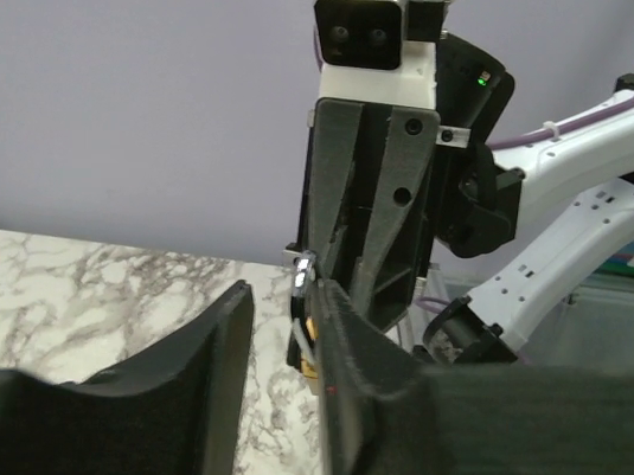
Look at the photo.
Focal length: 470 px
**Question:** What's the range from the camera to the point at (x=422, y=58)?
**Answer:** 0.225 m

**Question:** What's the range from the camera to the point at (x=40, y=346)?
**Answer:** 0.566 m

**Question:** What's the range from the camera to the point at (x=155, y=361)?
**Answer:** 0.081 m

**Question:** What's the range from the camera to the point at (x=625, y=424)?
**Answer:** 0.032 m

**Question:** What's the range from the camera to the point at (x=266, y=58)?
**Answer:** 0.642 m

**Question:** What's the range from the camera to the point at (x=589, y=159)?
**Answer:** 0.377 m

